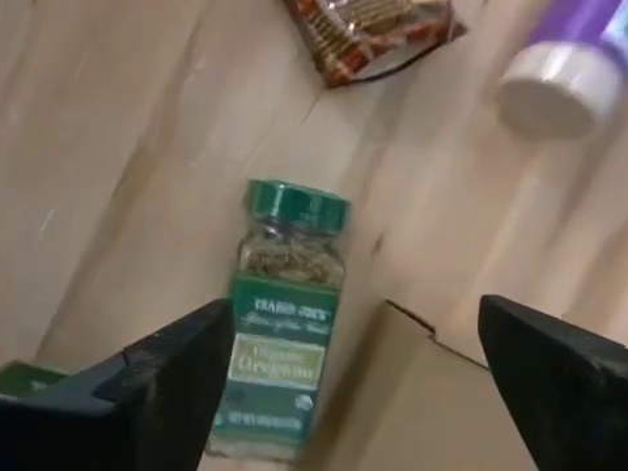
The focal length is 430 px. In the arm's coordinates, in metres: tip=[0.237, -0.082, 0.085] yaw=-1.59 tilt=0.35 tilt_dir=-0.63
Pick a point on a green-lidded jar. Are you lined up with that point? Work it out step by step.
Green-lidded jar: pixel (283, 314)
Going straight down, the gripper lands at: (310, 280)
Gap right in the image ≈ -0.011 m
Gap up in the image ≈ -0.013 m
Image right, in the arm's axes = (cos(yaw), sin(yaw)) = (cos(-1.59), sin(-1.59)) = (-0.019, -1.000)
Image up, in the arm's axes = (-sin(yaw), cos(yaw)) = (1.000, -0.019)
Move = gap right · image right + gap up · image up = -0.011 · (-0.019, -1.000) + (-0.013) · (1.000, -0.019) = (-0.013, 0.011) m
New position = tip + move = (0.237, -0.082) + (-0.013, 0.011) = (0.224, -0.071) m
Distance to move = √((-0.013)² + 0.011²) = 0.017 m
Lined up (within 0.02 m)? 0.017 < 0.02, so yes
